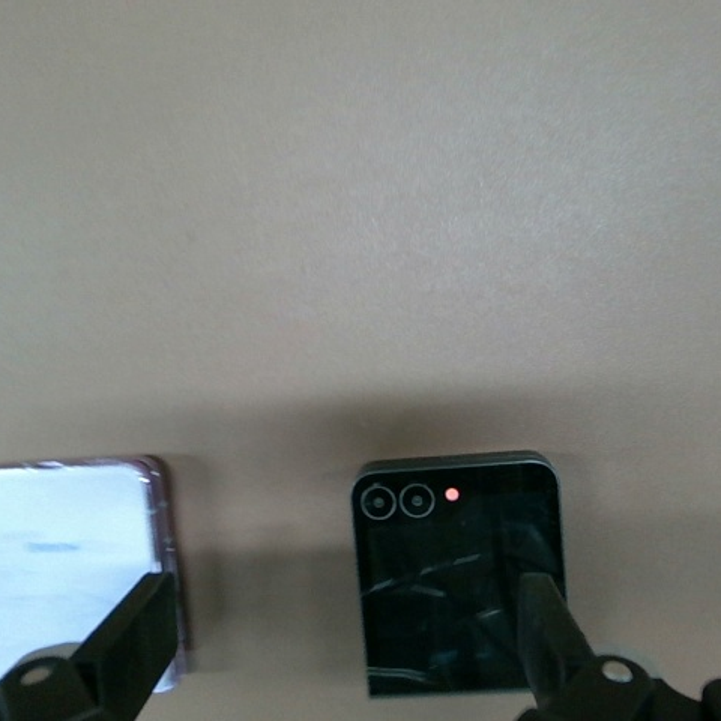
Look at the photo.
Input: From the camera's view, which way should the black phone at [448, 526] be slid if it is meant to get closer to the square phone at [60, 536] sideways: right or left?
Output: left
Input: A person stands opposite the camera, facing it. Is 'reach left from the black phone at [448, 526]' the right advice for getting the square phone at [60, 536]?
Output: no
